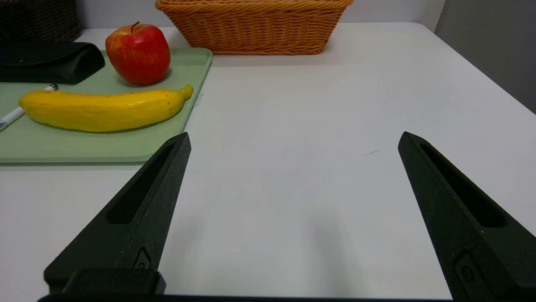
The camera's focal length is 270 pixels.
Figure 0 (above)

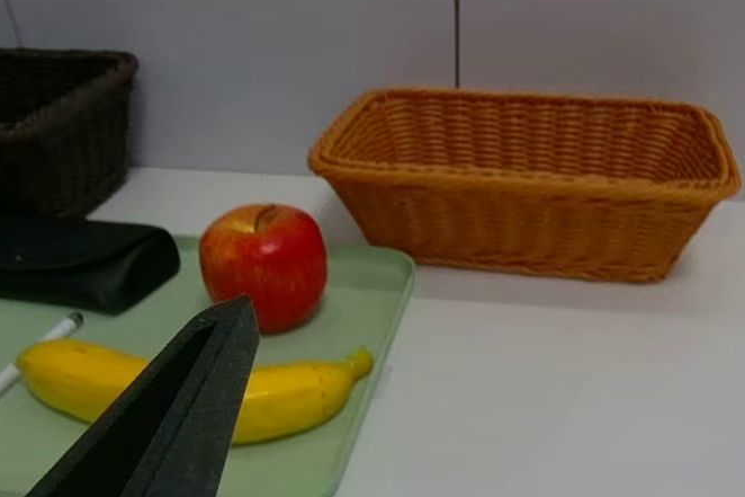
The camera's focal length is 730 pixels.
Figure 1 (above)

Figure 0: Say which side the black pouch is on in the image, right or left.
Left
